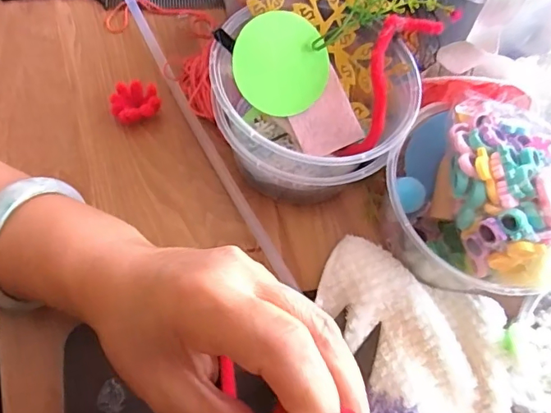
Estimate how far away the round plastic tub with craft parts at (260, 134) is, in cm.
30.4
